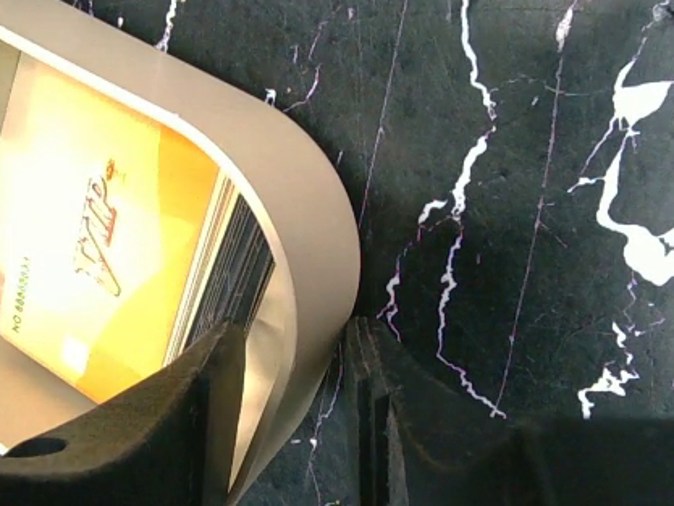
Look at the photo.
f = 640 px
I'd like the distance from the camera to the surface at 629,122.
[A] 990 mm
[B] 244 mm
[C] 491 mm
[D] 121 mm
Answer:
D
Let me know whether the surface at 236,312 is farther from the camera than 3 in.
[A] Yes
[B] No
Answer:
A
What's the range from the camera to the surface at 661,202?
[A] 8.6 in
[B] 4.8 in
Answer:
B
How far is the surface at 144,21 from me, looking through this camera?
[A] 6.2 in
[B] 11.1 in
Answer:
A
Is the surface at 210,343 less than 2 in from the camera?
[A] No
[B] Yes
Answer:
A
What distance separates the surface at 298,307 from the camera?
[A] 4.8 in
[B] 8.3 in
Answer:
A
